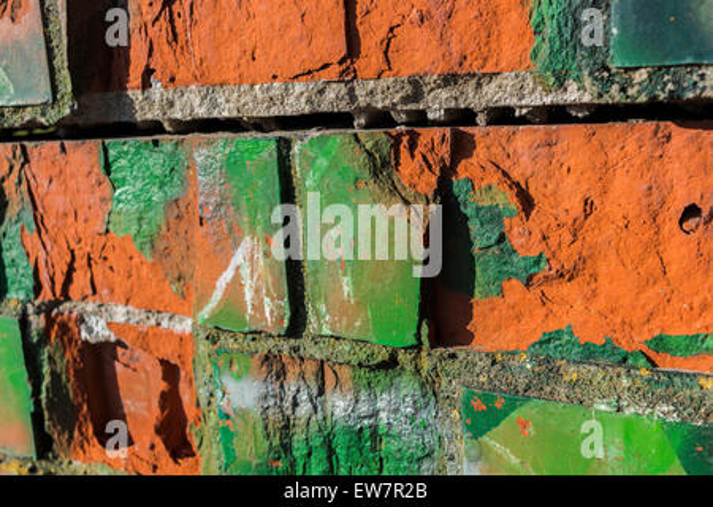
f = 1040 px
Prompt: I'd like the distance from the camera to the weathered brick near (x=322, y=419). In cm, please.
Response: 54.5 centimetres

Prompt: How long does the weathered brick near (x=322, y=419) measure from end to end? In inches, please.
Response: 4.5 inches

